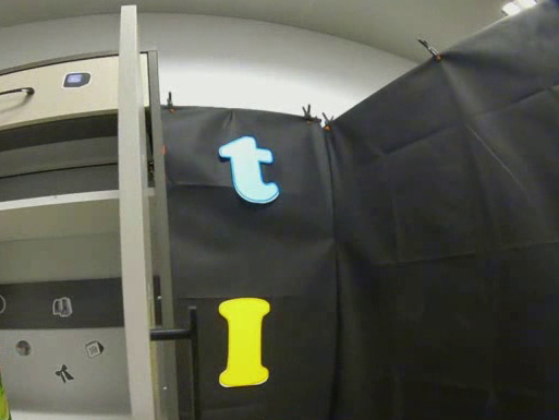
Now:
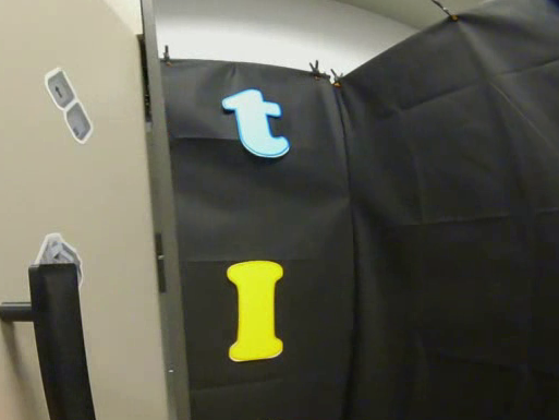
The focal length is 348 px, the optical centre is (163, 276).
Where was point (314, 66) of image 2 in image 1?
[306, 110]
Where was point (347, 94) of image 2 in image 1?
[335, 138]
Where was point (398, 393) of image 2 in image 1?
[375, 416]
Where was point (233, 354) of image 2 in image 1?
[223, 380]
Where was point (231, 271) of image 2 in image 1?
[223, 306]
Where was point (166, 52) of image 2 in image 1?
[169, 99]
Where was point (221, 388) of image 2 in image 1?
[211, 411]
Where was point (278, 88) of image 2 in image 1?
[271, 134]
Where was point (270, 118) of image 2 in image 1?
[263, 164]
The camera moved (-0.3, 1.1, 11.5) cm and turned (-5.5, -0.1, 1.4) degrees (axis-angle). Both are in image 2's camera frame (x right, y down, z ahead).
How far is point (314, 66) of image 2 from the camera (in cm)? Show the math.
Same point in image 1: (306, 110)
Lens distortion: too large to triangulate
Depth ≈ 104.1 cm
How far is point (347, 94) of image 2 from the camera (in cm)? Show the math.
Same point in image 1: (335, 138)
Lens distortion: too large to triangulate
Depth ≈ 96.2 cm
